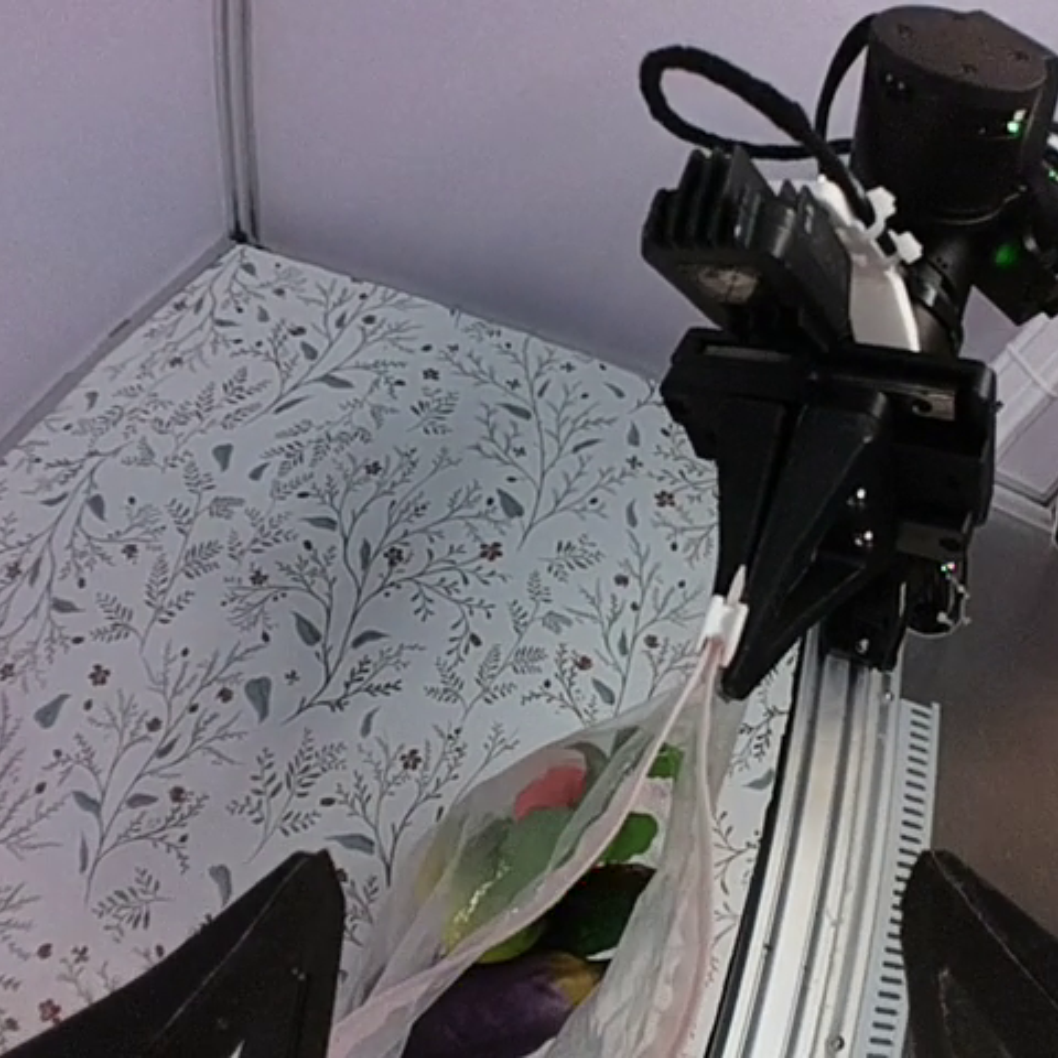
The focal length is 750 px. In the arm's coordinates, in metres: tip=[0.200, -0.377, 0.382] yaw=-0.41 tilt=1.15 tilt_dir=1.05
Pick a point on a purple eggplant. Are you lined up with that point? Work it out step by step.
Purple eggplant: at (505, 1008)
Where the gripper would land if lowered straight down: (486, 993)
Offset right in the image ≈ 0.009 m
Offset up in the image ≈ -0.007 m
Image right, in the arm's axes = (cos(yaw), sin(yaw)) = (cos(-0.41), sin(-0.41)) = (0.917, -0.399)
Image up, in the arm's axes = (-sin(yaw), cos(yaw)) = (0.399, 0.917)
Move = offset right · image right + offset up · image up = 0.009 · (0.917, -0.399) + (-0.007) · (0.399, 0.917) = (0.005, -0.010) m
New position = tip + move = (0.200, -0.377) + (0.005, -0.010) = (0.205, -0.387) m
Distance to move = √(0.005² + (-0.010)²) = 0.011 m
Lined up (within 0.02 m)? 0.011 < 0.02, so yes
